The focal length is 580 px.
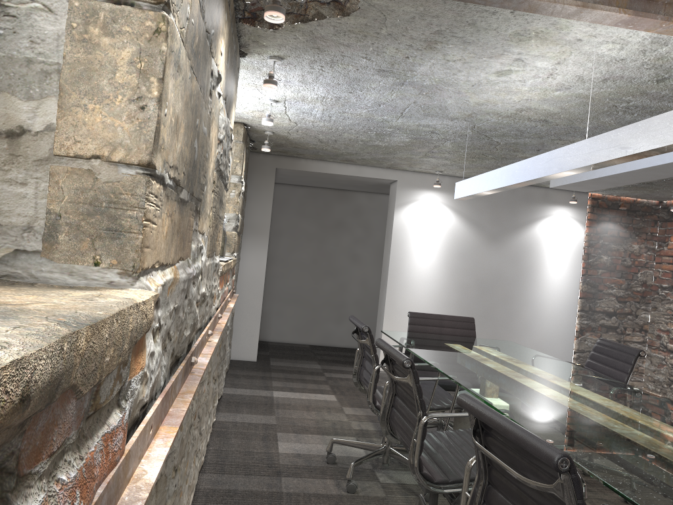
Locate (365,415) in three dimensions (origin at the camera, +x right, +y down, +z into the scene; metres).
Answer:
(0.22, 1.22, 4.36)

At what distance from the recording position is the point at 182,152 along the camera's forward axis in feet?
4.23

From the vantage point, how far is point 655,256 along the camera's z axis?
5290 mm

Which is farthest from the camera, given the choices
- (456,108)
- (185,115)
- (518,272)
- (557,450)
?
(518,272)

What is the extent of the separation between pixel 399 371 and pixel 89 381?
1806 millimetres

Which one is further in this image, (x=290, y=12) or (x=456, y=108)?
(x=456, y=108)

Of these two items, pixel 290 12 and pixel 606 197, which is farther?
pixel 606 197

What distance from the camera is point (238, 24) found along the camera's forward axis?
2600mm

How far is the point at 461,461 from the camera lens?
2.22 metres

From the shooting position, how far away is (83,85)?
38.4 inches

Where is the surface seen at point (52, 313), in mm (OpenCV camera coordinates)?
(-323, 69, 664)

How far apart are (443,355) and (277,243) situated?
4604 millimetres

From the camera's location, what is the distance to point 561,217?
645cm

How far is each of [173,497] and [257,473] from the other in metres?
1.32

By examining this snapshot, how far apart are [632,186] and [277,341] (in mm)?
4409

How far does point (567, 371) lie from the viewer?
292 centimetres

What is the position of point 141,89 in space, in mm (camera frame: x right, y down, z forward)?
(-330, -277, 988)

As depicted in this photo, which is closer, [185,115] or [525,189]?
[185,115]

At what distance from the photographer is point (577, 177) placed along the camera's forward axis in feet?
16.6

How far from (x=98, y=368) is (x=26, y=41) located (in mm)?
614

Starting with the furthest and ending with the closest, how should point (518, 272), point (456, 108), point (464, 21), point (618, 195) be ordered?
point (518, 272)
point (618, 195)
point (456, 108)
point (464, 21)

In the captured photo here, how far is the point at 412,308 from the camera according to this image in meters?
6.23

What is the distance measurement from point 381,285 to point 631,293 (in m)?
2.49
